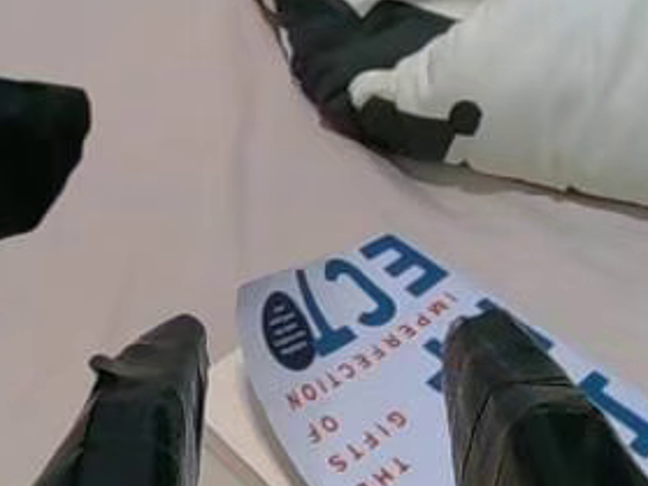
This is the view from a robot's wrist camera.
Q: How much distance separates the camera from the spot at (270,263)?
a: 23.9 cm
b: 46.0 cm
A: b
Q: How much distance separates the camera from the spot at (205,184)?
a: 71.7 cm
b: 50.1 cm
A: b
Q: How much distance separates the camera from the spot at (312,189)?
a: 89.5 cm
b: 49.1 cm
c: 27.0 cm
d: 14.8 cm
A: b
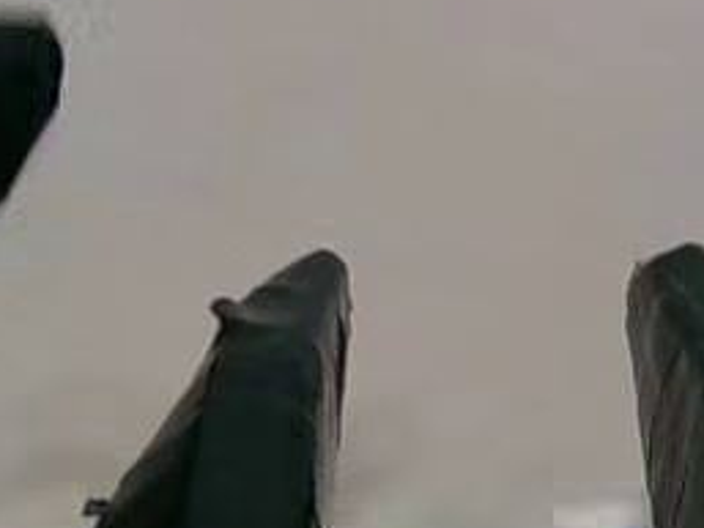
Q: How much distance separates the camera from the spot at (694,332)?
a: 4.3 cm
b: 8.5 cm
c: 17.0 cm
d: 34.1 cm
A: b
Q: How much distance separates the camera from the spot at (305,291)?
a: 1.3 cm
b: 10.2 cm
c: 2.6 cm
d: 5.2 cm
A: b
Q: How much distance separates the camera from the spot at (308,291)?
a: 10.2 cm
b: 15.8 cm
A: a
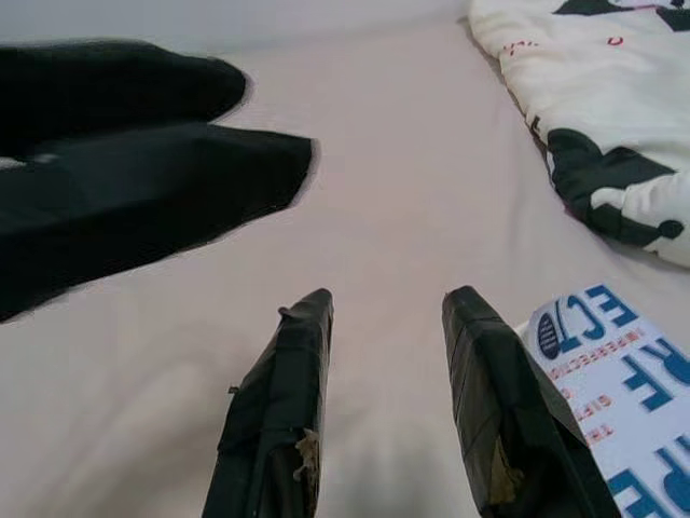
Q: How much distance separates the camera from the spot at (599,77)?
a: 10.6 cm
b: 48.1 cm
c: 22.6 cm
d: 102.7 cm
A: b
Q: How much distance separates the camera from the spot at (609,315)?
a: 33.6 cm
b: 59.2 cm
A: a
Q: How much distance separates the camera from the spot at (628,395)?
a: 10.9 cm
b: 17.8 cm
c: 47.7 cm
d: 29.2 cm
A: d
